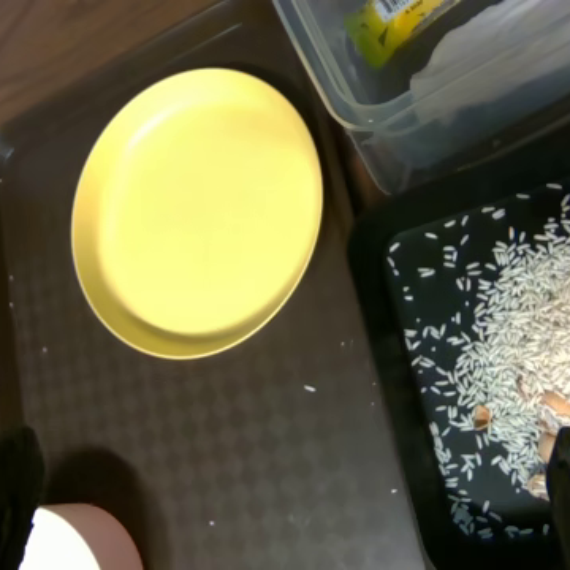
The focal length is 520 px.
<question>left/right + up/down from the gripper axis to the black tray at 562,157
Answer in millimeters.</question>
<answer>Right 136 millimeters; up 22 millimeters</answer>
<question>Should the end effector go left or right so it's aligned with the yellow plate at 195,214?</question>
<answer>Left</answer>
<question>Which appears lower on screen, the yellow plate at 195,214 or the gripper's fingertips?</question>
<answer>The gripper's fingertips</answer>
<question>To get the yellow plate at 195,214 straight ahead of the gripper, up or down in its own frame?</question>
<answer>Down</answer>
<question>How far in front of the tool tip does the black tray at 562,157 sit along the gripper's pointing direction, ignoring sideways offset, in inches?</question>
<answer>7.4 inches</answer>
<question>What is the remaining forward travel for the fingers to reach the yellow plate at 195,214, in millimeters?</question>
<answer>253 millimeters</answer>
